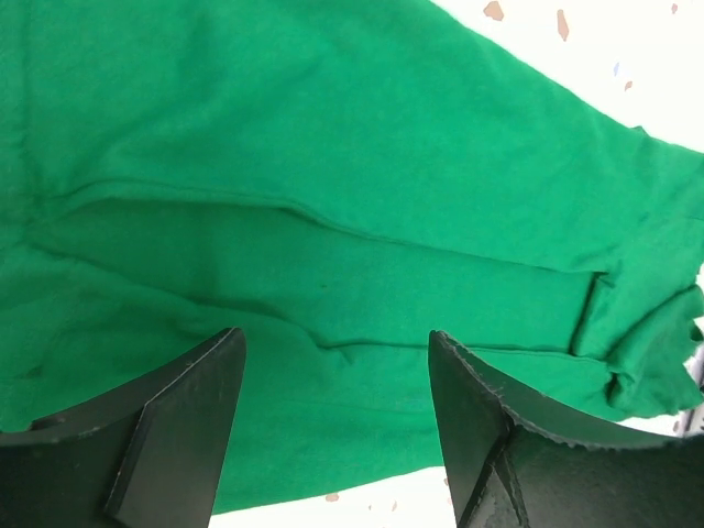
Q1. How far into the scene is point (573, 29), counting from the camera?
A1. That's 25.0 cm.

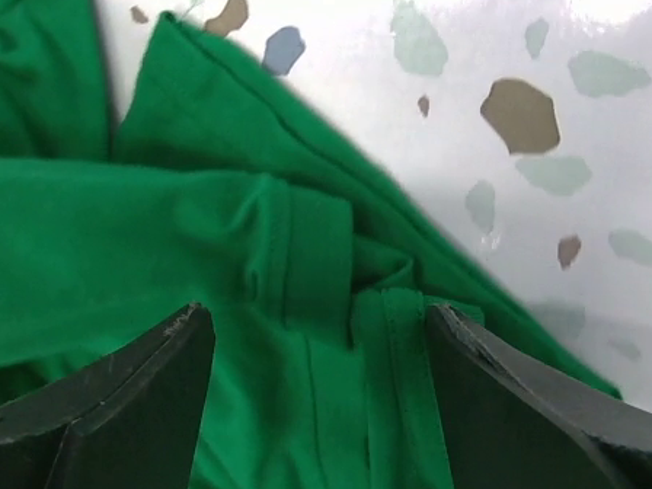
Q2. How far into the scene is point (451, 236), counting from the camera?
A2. That's 15.9 cm.

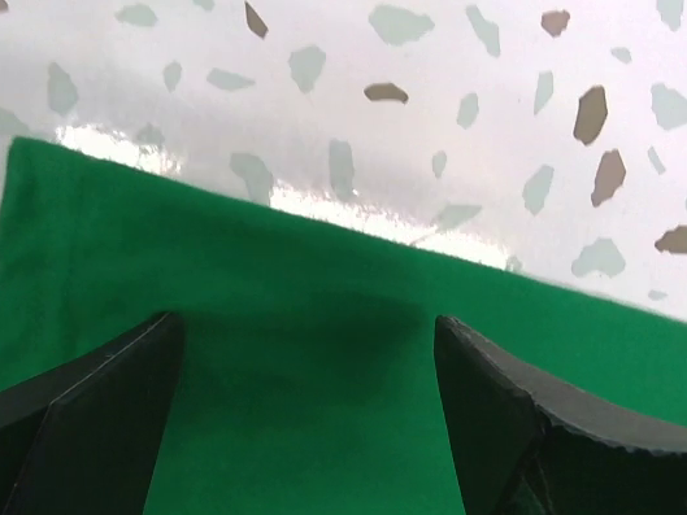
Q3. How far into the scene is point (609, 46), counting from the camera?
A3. That's 17.5 cm.

